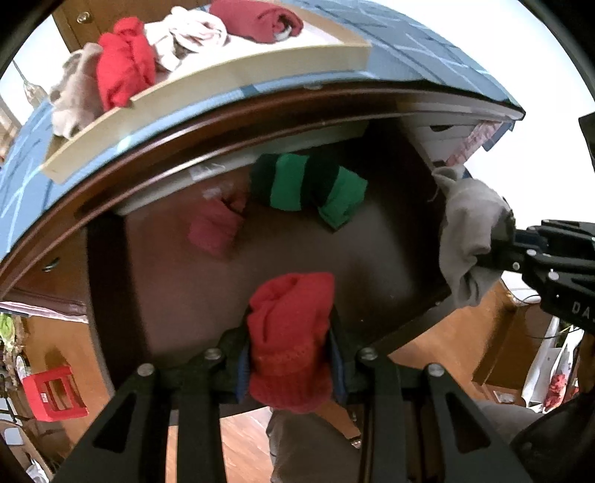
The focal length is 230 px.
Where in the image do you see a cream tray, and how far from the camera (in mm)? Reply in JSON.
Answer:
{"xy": [207, 93], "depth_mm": 129}

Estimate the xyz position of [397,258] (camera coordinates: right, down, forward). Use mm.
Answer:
(121, 6, 237)

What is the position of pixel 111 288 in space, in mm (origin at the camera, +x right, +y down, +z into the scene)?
(-194, 39, 189)

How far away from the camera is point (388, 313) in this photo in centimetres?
21.9

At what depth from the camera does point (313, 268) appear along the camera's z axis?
23.3 cm

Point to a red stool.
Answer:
(55, 393)

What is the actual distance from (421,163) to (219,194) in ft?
0.827

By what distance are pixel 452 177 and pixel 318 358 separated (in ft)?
0.464

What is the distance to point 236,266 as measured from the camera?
0.234 metres

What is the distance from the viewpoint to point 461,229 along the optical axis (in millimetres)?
99

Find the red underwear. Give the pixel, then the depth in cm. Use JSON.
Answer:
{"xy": [290, 334], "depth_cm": 8.2}

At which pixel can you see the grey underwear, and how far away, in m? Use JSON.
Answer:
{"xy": [468, 238], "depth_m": 0.095}

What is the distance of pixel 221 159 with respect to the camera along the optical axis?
0.829 ft

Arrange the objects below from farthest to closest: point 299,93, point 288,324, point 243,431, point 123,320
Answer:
point 243,431 → point 123,320 → point 299,93 → point 288,324

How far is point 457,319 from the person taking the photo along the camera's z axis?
0.754 m

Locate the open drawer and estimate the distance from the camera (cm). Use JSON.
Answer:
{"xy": [372, 261], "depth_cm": 23.6}

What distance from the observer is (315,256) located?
0.780 ft

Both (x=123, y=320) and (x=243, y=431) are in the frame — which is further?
(x=243, y=431)

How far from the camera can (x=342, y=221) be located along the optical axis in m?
0.242

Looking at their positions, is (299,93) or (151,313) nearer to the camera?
(299,93)

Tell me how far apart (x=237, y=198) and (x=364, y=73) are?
0.191 metres

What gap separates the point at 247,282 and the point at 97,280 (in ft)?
0.542
